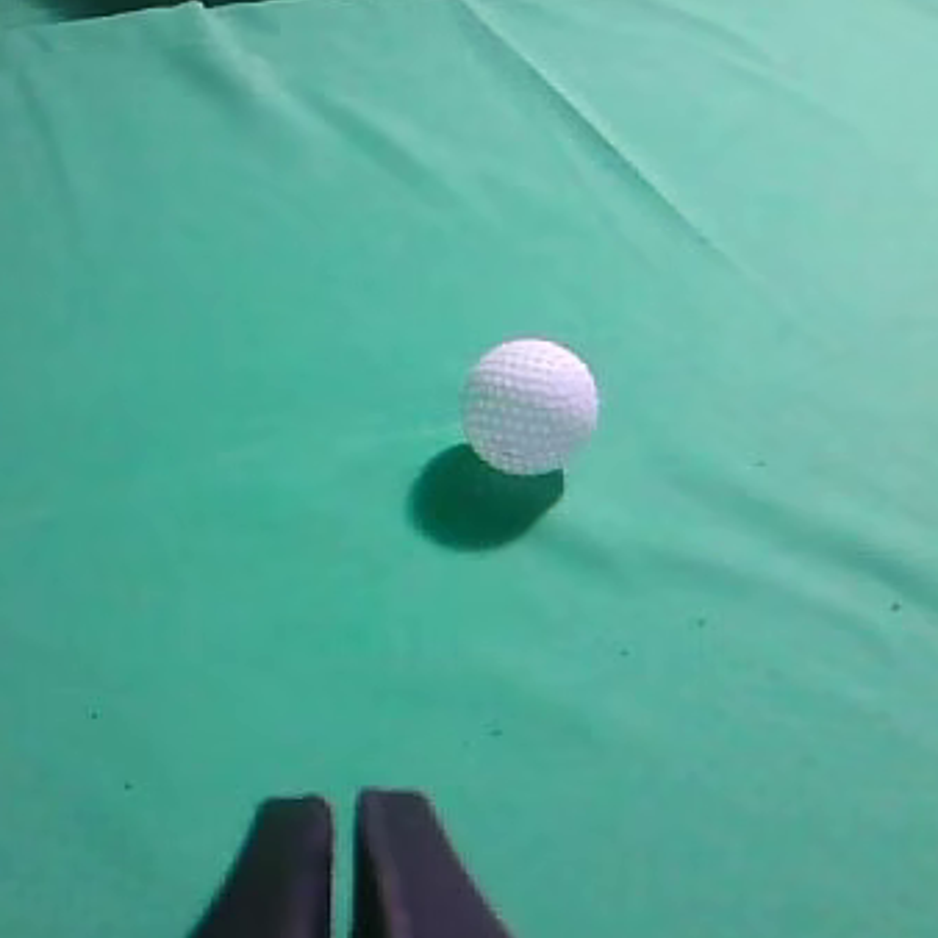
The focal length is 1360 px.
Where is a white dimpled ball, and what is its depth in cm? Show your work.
Pixel: (531, 403)
Edge pixels: (464, 406), (598, 406)
Span in the image = 598 - 464 = 134 px
Physical span ~ 3.8 cm
Depth = focal length * physical span / span in the image = 1360 * 3.8 / 134 = 38.6 cm
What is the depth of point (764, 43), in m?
0.647
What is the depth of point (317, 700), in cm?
34.4
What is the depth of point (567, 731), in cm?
33.7
